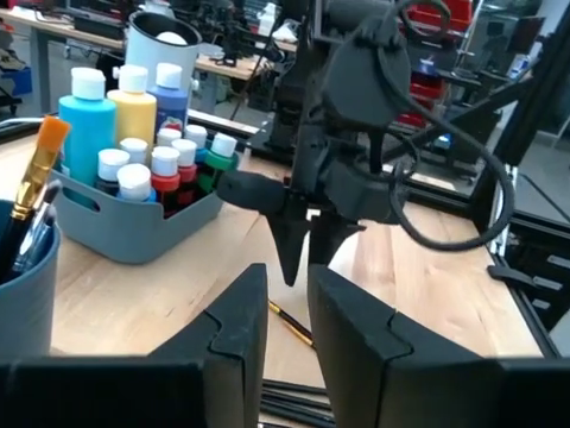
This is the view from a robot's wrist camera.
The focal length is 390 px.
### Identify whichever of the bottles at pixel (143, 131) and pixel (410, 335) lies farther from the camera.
the bottles at pixel (143, 131)

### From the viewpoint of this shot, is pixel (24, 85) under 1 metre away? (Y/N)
N

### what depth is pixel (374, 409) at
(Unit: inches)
about 2.5 inches

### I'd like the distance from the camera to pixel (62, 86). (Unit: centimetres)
about 313.9 centimetres

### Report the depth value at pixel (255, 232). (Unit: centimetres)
about 48.2 centimetres

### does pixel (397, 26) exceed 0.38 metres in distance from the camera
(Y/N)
N

